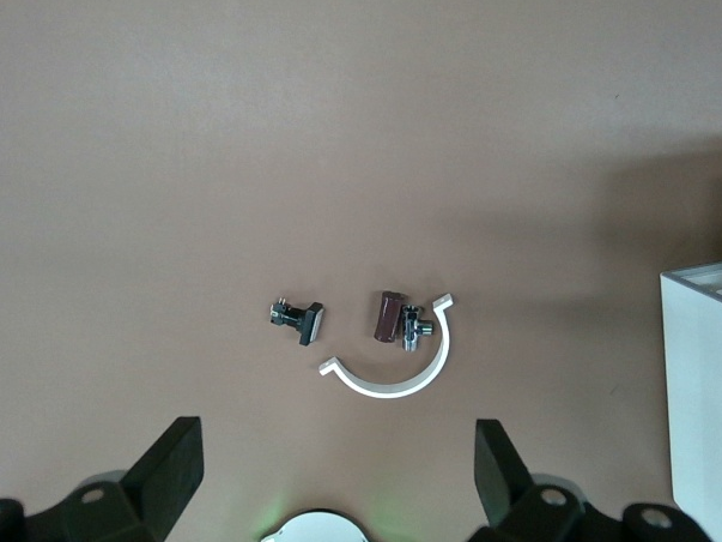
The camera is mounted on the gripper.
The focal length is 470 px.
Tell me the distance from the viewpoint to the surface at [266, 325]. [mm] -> Depth: 627mm.
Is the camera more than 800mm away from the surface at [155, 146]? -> No.
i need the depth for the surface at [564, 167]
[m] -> Its depth is about 0.558m.
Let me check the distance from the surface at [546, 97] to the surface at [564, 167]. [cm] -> The distance is about 8.5cm.
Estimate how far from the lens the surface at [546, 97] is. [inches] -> I'd estimate 21.2in.
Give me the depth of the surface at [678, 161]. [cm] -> It's roughly 55.1cm from the lens.
